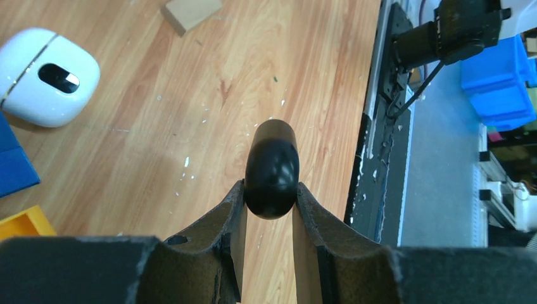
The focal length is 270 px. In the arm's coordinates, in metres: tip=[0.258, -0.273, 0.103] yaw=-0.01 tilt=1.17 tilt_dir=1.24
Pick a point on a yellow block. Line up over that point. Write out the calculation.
Yellow block: at (28, 224)
Going straight down, the gripper lands at: (199, 190)
Gap right in the image ≈ -0.102 m
Gap up in the image ≈ -0.020 m
Image right, in the arm's axes = (cos(yaw), sin(yaw)) = (cos(-0.01), sin(-0.01)) = (1.000, -0.010)
Image up, in the arm's axes = (-sin(yaw), cos(yaw)) = (0.010, 1.000)
Move = gap right × image right + gap up × image up = -0.102 × (1.000, -0.010) + (-0.020) × (0.010, 1.000) = (-0.102, -0.019) m
Goal = tip + move = (0.258, -0.273) + (-0.102, -0.019) = (0.156, -0.292) m
Distance to move = √((-0.102)² + (-0.019)²) = 0.104 m
Lined up already (within 0.02 m)? 0.104 ≥ 0.02, so no
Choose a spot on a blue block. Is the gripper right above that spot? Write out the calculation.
Blue block: at (19, 177)
Going straight down, the gripper lands at: (199, 190)
Gap right in the image ≈ -0.109 m
Gap up in the image ≈ 0.002 m
Image right, in the arm's axes = (cos(yaw), sin(yaw)) = (cos(-0.01), sin(-0.01)) = (1.000, -0.010)
Image up, in the arm's axes = (-sin(yaw), cos(yaw)) = (0.010, 1.000)
Move = gap right × image right + gap up × image up = -0.109 × (1.000, -0.010) + 0.002 × (0.010, 1.000) = (-0.109, 0.003) m
Goal = tip + move = (0.258, -0.273) + (-0.109, 0.003) = (0.149, -0.270) m
Distance to move = √((-0.109)² + 0.003²) = 0.109 m
Lined up (within 0.02 m)? 0.109 ≥ 0.02, so no
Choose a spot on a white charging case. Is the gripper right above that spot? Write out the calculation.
White charging case: at (49, 69)
Going straight down, the gripper lands at: (199, 190)
Gap right in the image ≈ -0.105 m
Gap up in the image ≈ 0.063 m
Image right, in the arm's axes = (cos(yaw), sin(yaw)) = (cos(-0.01), sin(-0.01)) = (1.000, -0.010)
Image up, in the arm's axes = (-sin(yaw), cos(yaw)) = (0.010, 1.000)
Move = gap right × image right + gap up × image up = -0.105 × (1.000, -0.010) + 0.063 × (0.010, 1.000) = (-0.104, 0.064) m
Goal = tip + move = (0.258, -0.273) + (-0.104, 0.064) = (0.154, -0.209) m
Distance to move = √((-0.104)² + 0.064²) = 0.122 m
Lined up (within 0.02 m)? 0.122 ≥ 0.02, so no
